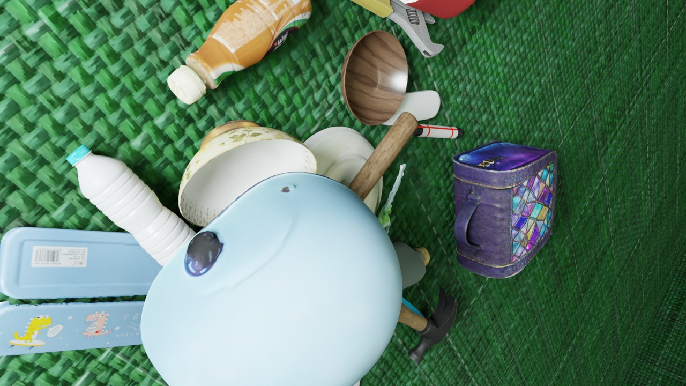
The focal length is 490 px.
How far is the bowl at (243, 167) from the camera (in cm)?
50.4
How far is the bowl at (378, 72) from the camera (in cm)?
64.2
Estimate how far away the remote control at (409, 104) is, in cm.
72.7
